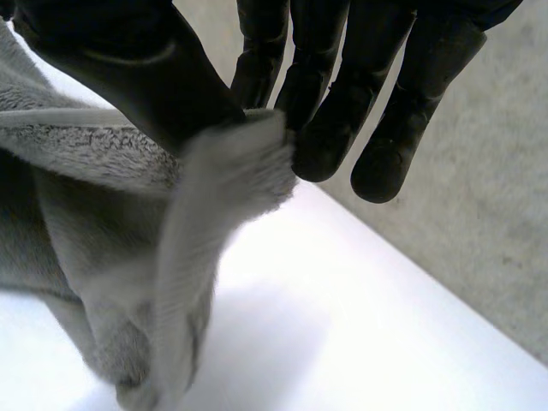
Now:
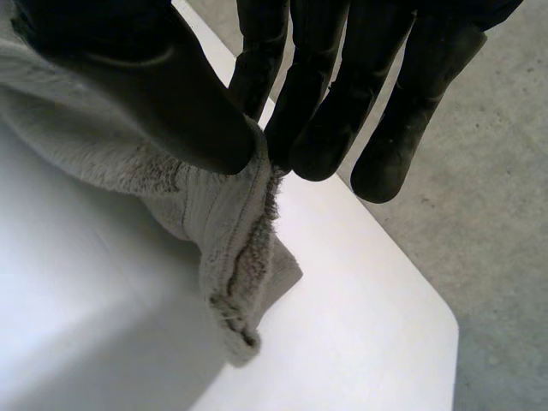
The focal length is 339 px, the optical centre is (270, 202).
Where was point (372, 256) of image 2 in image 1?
[464, 341]
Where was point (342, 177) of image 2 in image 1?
[399, 247]
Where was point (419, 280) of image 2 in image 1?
[529, 362]
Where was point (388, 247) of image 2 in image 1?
[476, 323]
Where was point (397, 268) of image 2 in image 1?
[498, 350]
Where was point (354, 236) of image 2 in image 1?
[436, 318]
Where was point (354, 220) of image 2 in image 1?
[429, 297]
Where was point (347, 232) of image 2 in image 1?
[426, 315]
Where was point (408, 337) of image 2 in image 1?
out of view
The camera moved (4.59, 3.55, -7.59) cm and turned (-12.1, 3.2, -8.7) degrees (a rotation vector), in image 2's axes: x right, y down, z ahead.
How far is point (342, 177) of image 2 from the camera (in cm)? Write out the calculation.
Match in image 1: (399, 247)
Lens distortion: small
Without the rotation = (399, 247) rotated by (12.1, -3.2, 8.7) degrees = (374, 192)
Parallax in x = 374 - 342 = 32 px
Pixels from centre = 374 - 270 = 104 px
Depth = (focal length * move right - pixels from centre * move ahead) / parallax = (339 * 4.59 - 104 * (-7.59)) / 32 = (1556.01 - (-789.36)) / 32 = 2345.37 / 32 = 73.3 cm
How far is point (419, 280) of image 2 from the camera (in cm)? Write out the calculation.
Match in image 1: (529, 362)
Lens distortion: small
Without the rotation = (529, 362) rotated by (12.1, -3.2, 8.7) degrees = (463, 308)
Parallax in x = 463 - 419 = 44 px
Pixels from centre = 463 - 270 = 193 px
Depth = (focal length * move right - pixels from centre * move ahead) / parallax = (339 * 4.59 - 193 * (-7.59)) / 44 = (1556.01 - (-1464.87)) / 44 = 3020.88 / 44 = 68.7 cm
